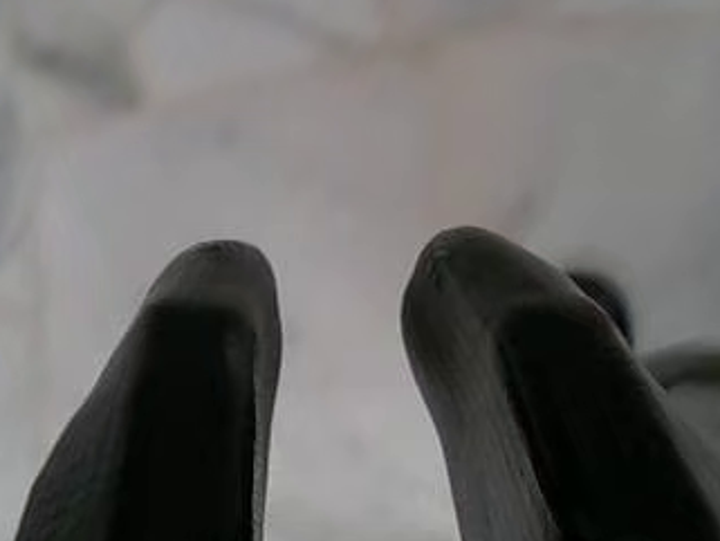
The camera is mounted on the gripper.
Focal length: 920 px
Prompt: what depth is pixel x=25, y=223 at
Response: 72.4cm.

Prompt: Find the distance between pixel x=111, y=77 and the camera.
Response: 70.4cm.

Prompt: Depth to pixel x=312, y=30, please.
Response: 66.9cm.

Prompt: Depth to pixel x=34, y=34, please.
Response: 72.3cm.

